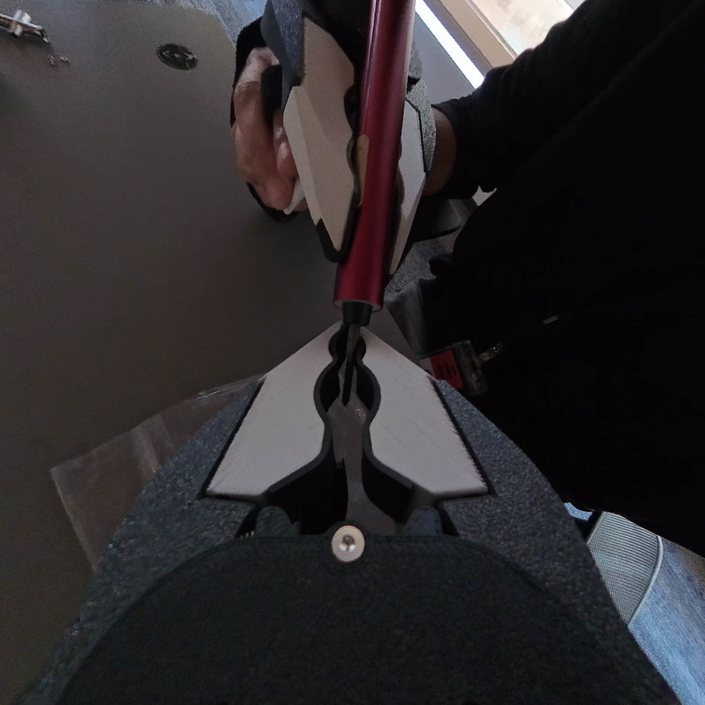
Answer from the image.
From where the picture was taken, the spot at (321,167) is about 0.11 m away.
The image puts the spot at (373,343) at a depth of 0.11 m.
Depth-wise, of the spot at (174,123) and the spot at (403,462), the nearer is the spot at (403,462).
